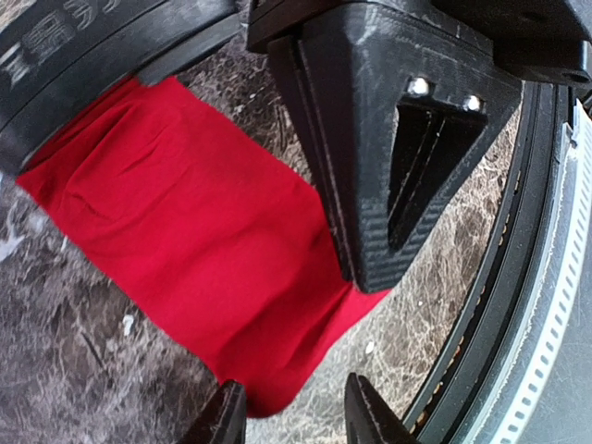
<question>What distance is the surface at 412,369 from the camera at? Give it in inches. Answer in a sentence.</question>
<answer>Seen from the camera, the surface at 412,369 lies at a depth of 5.5 in.</answer>
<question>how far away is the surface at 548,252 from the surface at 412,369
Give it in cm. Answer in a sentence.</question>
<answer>The surface at 412,369 and the surface at 548,252 are 13.9 cm apart.</answer>
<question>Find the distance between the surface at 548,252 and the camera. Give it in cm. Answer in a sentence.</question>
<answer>The z-distance from the camera to the surface at 548,252 is 17.4 cm.</answer>
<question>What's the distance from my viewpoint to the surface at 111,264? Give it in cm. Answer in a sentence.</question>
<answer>From the viewpoint of this photo, the surface at 111,264 is 10.9 cm away.</answer>
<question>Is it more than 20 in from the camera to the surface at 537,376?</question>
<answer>No</answer>
